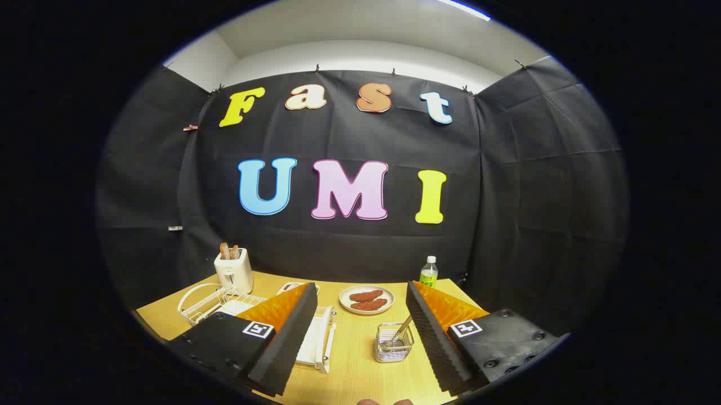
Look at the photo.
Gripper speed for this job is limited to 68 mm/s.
> Quick one: the white toaster at x=234, y=271 or the spot at x=386, y=341, which is farther out from the camera? Reply in plain English.
Between the spot at x=386, y=341 and the white toaster at x=234, y=271, the object deeper in the scene is the white toaster at x=234, y=271.
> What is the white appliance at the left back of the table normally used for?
It is normally used for toasting slices of bread.
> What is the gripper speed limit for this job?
The gripper speed limit is 68 mm/s.
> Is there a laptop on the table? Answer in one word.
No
> Distance of the spot at x=506, y=152 from the lens? Use cm. Reply in plain English.
The depth of the spot at x=506, y=152 is 74.6 cm.
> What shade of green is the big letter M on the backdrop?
The letter M is not green; it is pinkish purple.
